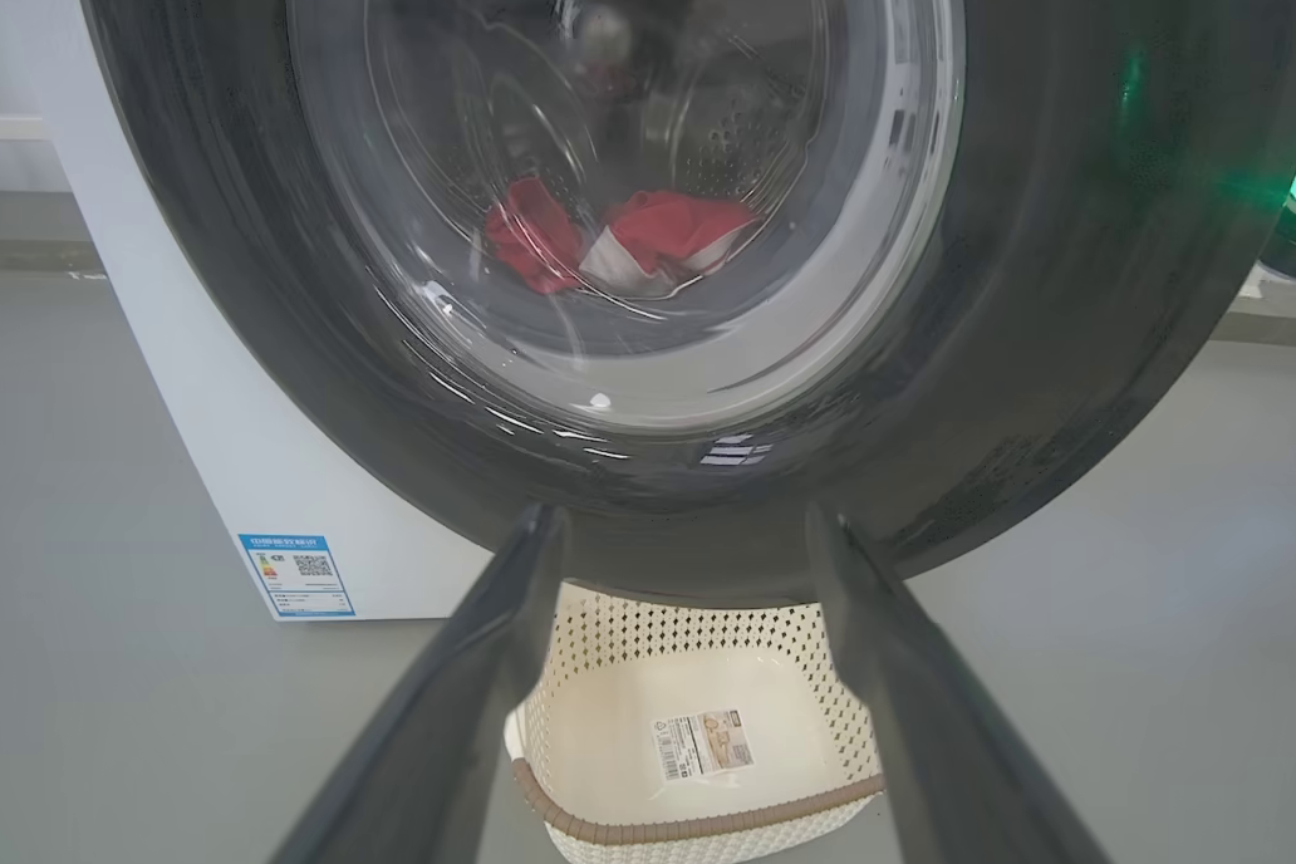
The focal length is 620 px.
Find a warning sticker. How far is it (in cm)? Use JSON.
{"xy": [701, 740], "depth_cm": 51.5}
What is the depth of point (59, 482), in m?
0.672
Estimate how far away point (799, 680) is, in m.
0.556
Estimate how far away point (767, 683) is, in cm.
55.9
